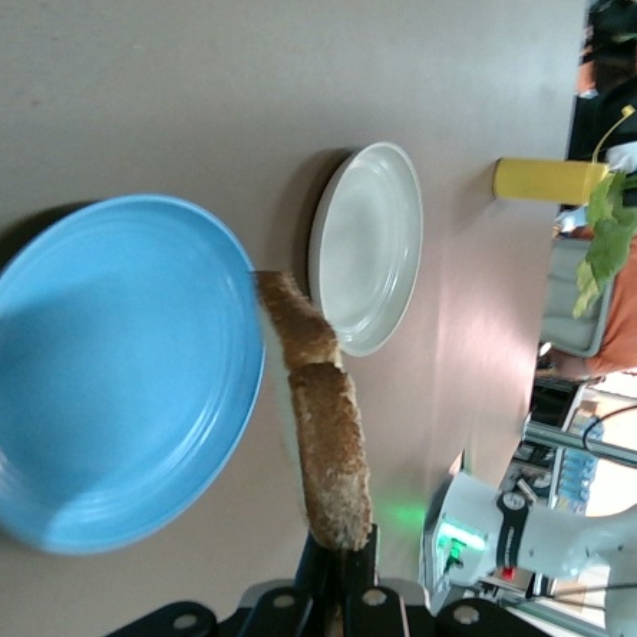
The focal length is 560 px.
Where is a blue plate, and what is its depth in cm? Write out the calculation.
Position in the image: (108, 372)
Opposite edges: (12, 534), (206, 211)
Size in pixels = √((206 − 12)² + (534 − 211)²) = 377 px
Actual size ≈ 19.8 cm
Distance from the camera = focal length × actual size / size in pixels = 560 × 19.8 / 377 = 29.4 cm
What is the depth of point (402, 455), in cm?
79.1
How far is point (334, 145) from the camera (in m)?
0.488
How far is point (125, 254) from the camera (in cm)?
30.8
